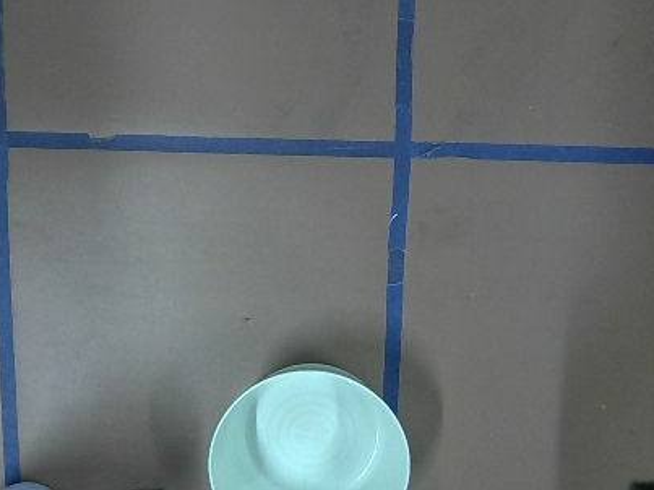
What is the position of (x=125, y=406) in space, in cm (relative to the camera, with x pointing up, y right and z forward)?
(-10.4, -12.9, 48.9)

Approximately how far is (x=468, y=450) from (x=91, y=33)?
1.146 ft

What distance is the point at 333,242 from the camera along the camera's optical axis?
46.7 centimetres

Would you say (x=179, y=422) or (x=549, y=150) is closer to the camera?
(x=549, y=150)

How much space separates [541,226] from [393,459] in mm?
170

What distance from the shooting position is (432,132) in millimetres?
454

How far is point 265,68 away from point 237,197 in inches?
3.11

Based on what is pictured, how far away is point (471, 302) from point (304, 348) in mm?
109

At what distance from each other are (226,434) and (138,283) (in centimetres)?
10.8

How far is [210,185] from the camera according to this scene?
46.2 cm

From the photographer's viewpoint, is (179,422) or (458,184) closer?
(458,184)

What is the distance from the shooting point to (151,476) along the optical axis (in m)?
0.498

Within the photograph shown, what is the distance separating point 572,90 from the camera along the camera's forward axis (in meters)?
0.448

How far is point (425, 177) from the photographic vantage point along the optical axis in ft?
1.506

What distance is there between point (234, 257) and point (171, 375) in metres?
0.088

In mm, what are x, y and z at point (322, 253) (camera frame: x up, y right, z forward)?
(-6, -3, 469)

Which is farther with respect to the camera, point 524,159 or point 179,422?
point 179,422

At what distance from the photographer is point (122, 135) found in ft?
1.500

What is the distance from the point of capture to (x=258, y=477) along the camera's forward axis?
0.488 metres

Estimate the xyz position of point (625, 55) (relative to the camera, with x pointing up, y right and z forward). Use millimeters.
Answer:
(112, 177, 444)

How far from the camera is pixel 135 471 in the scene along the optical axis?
1.631 feet
